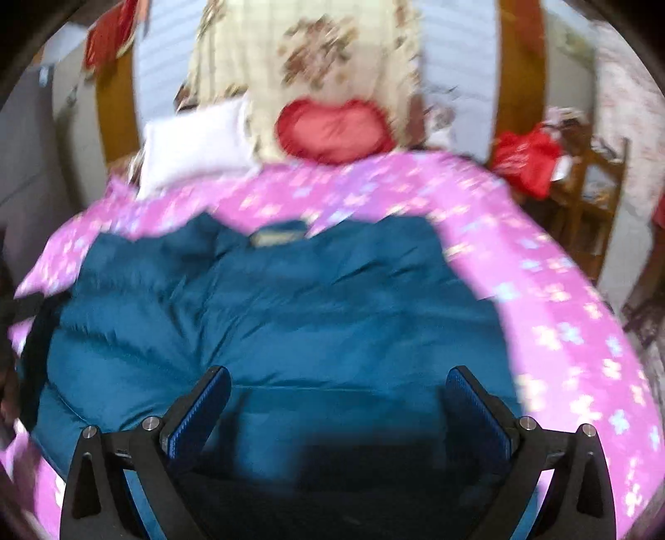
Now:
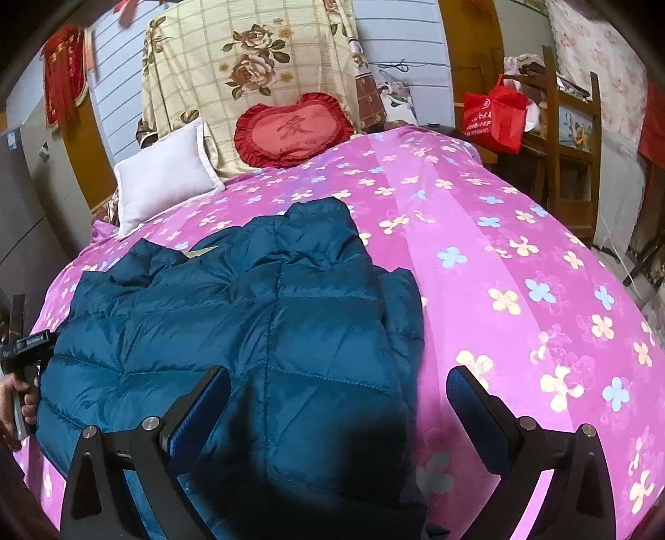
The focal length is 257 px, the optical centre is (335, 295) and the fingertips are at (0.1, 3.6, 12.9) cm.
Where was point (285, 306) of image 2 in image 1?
[424, 324]
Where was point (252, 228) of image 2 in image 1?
[347, 230]
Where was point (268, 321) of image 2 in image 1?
[407, 338]
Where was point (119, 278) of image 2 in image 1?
[176, 252]
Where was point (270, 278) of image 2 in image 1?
[391, 290]
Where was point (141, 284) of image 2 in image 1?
[203, 264]
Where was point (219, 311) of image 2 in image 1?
[344, 319]
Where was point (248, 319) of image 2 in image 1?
[380, 333]
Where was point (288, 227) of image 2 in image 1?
[391, 238]
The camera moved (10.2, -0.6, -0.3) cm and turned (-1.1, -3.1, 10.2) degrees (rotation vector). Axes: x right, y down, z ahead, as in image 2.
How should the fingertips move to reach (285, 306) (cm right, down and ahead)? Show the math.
In image 1: (424, 324)
Lens distortion: small
Corrected for the turn = (424, 324) rotated by (1.1, 3.1, -10.2) degrees = (443, 302)
Shift in x = 443 − 285 = 158 px
Pixels from centre = 443 − 335 = 108 px
Depth = (focal length × move right − pixels from centre × move ahead) ÷ shift = (257 × 10.2 − 108 × (-0.3)) ÷ 158 = (2621.4 − (-32.4)) ÷ 158 = 2653.8 ÷ 158 = 16.8 cm
Right of the camera = (x − centre x) × depth ÷ focal length = (285 − 335) × 16.8 ÷ 257 = -3.3 cm
Down from the camera = (y − centre y) × depth ÷ focal length = (306 − 295) × 16.8 ÷ 257 = 0.7 cm
Offset = (right, down, depth) − fingertips = (-3.3, 0.7, 16.8) − (0.1, 3.6, 12.9) = (-3.4, -2.9, 3.9) cm
Between the fingers? no
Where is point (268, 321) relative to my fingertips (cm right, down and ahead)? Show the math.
In image 1: (407, 338)
Lens distortion: small
Corrected for the turn = (407, 338) rotated by (1.1, 3.1, -10.2) degrees = (428, 319)
Shift in x = 428 − 268 = 160 px
Pixels from centre = 428 − 335 = 93 px
Depth = (focal length × move right − pixels from centre × move ahead) ÷ shift = (257 × 10.2 − 93 × (-0.3)) ÷ 160 = (2621.4 − (-27.9)) ÷ 160 = 2649.3 ÷ 160 = 16.6 cm
Right of the camera = (x − centre x) × depth ÷ focal length = (268 − 335) × 16.6 ÷ 257 = -4.3 cm
Down from the camera = (y − centre y) × depth ÷ focal length = (321 − 295) × 16.6 ÷ 257 = 1.7 cm
Offset = (right, down, depth) − fingertips = (-4.3, 1.7, 16.6) − (0.1, 3.6, 12.9) = (-4.4, -1.9, 3.7) cm
Between the fingers? no
